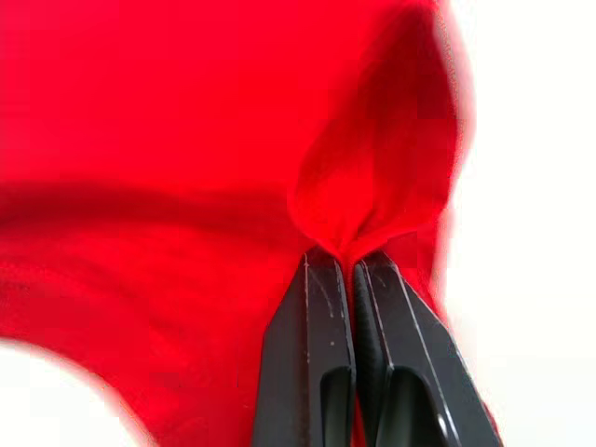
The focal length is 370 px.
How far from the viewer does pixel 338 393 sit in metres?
0.059

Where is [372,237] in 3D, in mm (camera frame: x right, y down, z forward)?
(18, 3, 87)

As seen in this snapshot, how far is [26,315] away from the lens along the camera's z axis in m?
0.130

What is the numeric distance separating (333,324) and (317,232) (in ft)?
0.104

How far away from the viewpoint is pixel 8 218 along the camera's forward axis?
0.423ft

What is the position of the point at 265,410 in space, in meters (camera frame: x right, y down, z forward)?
(-0.005, 0.028, 0.054)

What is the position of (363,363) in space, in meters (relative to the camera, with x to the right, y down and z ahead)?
(0.012, 0.026, 0.066)

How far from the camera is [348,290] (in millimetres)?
78

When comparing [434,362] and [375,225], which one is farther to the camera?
[375,225]

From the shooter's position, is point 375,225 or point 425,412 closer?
point 425,412

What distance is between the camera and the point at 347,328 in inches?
2.53

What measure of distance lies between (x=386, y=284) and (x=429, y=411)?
24mm

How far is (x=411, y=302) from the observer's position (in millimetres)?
68

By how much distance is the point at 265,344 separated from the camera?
0.206ft

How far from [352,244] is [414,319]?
2.5 cm

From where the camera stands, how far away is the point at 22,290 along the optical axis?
130mm

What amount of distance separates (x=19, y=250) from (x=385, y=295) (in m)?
0.132

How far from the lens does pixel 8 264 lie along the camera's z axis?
131 mm

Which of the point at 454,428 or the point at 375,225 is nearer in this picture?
the point at 454,428

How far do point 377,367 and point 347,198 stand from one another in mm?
43
